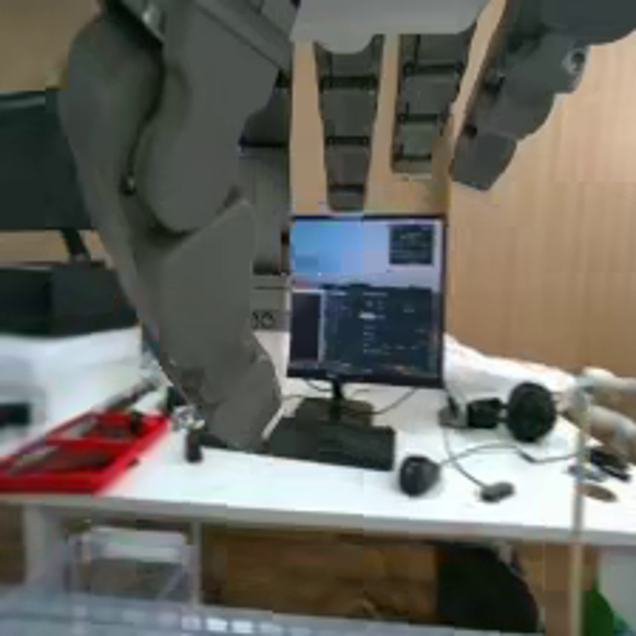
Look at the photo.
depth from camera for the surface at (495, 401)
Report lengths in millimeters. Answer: 1020 mm, roughly.
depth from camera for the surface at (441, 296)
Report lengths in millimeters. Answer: 957 mm, roughly.
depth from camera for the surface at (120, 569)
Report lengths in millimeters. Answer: 326 mm, roughly.
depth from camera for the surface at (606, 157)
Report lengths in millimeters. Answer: 2428 mm, roughly.
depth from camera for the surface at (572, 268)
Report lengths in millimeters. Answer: 2452 mm, roughly.
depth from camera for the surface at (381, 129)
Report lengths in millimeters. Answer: 2676 mm, roughly.
